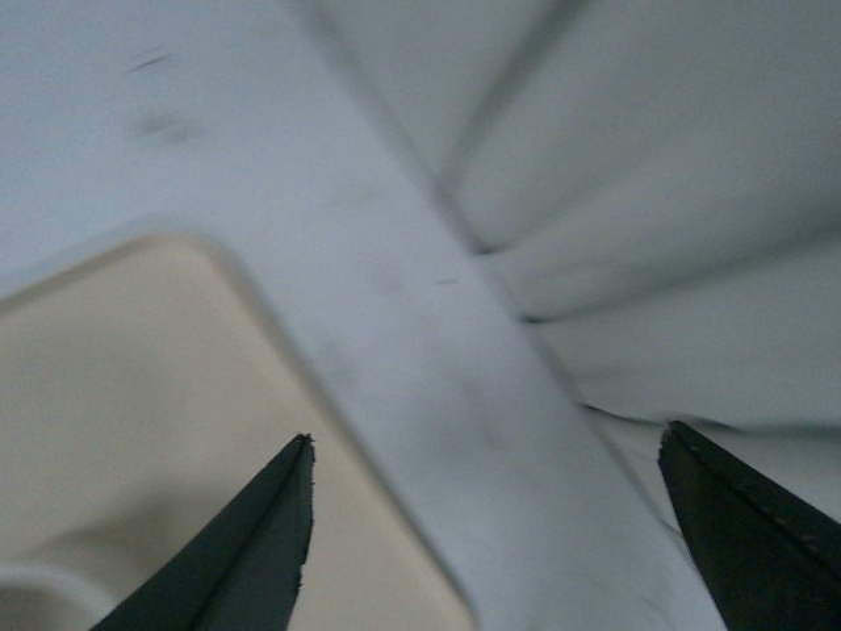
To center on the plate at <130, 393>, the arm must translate left.
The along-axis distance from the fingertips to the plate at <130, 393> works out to 0.124 m.
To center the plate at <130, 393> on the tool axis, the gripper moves 0.149 m left and 0.086 m down.
